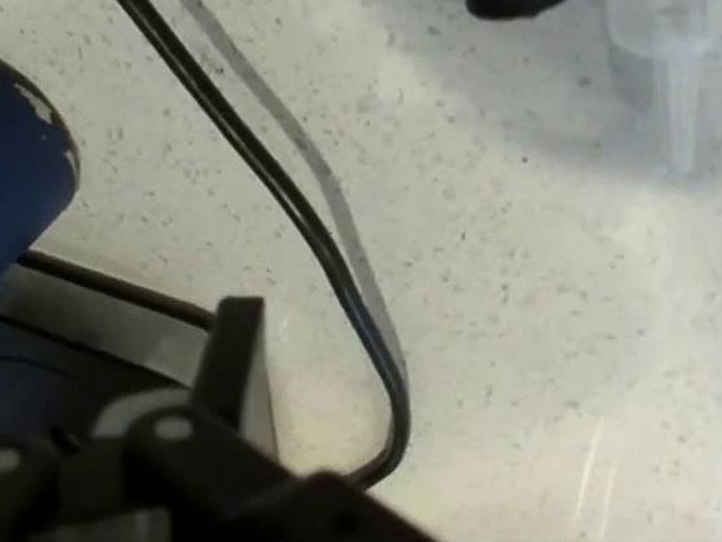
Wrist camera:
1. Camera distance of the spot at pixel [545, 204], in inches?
about 11.0 in
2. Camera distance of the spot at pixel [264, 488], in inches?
about 3.8 in
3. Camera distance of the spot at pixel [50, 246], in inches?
about 15.8 in
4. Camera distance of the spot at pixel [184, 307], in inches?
about 15.3 in
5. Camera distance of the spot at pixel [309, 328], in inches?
about 14.4 in
